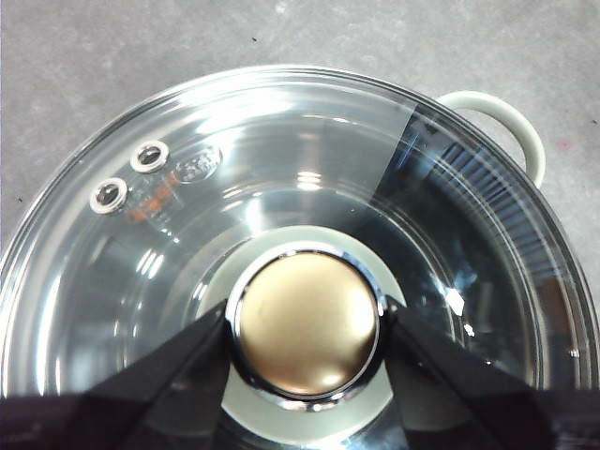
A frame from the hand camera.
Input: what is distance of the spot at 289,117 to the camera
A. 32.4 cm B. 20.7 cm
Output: B
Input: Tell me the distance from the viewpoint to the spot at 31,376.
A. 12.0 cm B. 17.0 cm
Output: B
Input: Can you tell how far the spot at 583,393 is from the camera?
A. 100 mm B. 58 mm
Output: B
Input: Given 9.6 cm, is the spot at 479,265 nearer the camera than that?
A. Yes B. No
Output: B
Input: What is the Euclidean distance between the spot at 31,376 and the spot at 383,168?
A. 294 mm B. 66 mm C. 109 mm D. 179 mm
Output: D
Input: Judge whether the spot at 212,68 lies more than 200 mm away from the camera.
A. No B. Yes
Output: B
